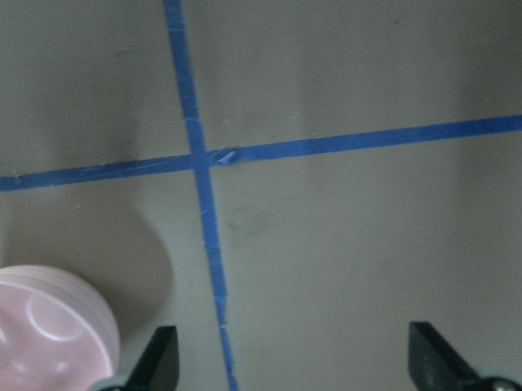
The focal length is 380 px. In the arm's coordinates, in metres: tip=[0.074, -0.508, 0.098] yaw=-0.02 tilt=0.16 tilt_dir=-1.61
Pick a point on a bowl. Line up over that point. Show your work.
Bowl: pixel (46, 339)
Going straight down, the gripper lands at: (281, 242)
Gap right in the image ≈ -0.169 m
Gap up in the image ≈ -0.067 m
Image right, in the arm's axes = (cos(yaw), sin(yaw)) = (cos(-0.02), sin(-0.02)) = (1.000, -0.020)
Image up, in the arm's axes = (-sin(yaw), cos(yaw)) = (0.020, 1.000)
Move = gap right × image right + gap up × image up = -0.169 × (1.000, -0.020) + (-0.067) × (0.020, 1.000) = (-0.170, -0.064) m
New position = tip + move = (0.074, -0.508) + (-0.170, -0.064) = (-0.096, -0.572) m
Length of the move = √((-0.170)² + (-0.064)²) = 0.182 m
Lined up already (within 0.02 m)? 0.182 ≥ 0.02, so no
